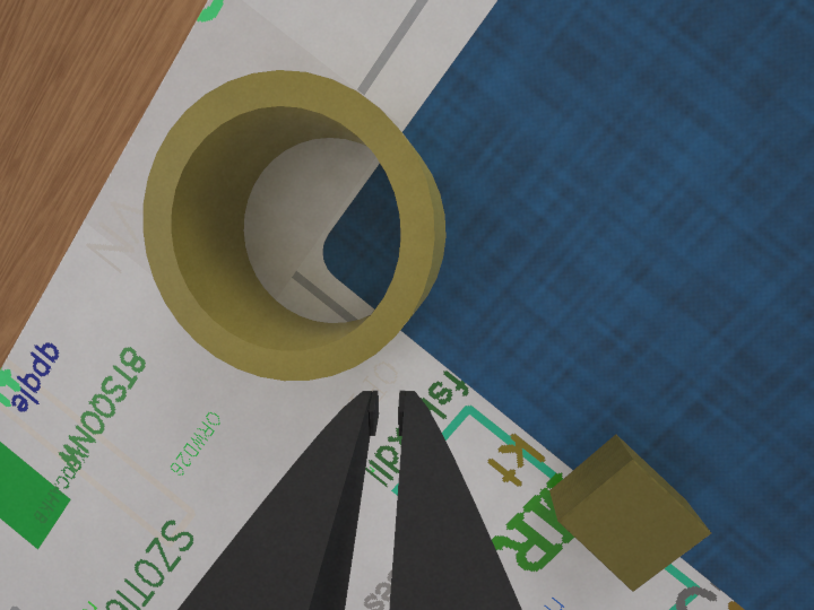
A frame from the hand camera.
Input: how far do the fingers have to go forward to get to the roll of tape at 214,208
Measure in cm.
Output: Approximately 3.1 centimeters
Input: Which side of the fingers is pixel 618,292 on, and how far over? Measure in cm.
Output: 8.7 centimeters to the right
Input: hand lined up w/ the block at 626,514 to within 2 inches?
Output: No
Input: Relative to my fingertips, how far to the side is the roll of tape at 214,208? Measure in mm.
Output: 67 millimeters to the left
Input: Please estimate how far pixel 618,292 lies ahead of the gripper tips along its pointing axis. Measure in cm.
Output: Approximately 3.1 centimeters
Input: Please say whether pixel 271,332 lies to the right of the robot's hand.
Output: No
